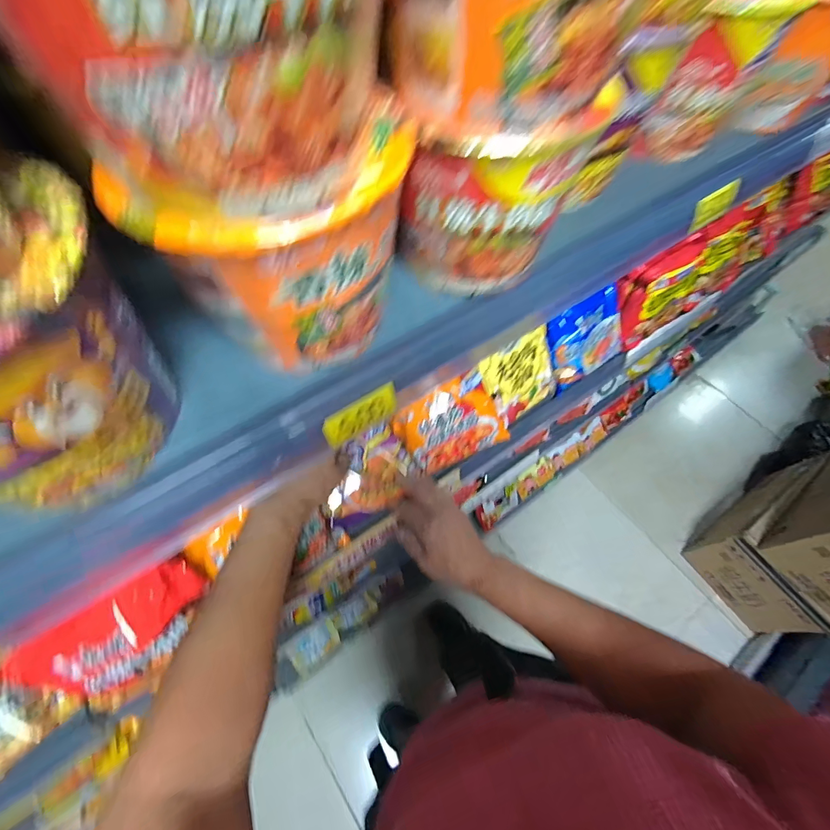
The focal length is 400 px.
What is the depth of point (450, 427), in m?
0.539
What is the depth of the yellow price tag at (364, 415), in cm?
25.7
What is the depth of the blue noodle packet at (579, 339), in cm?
63.8
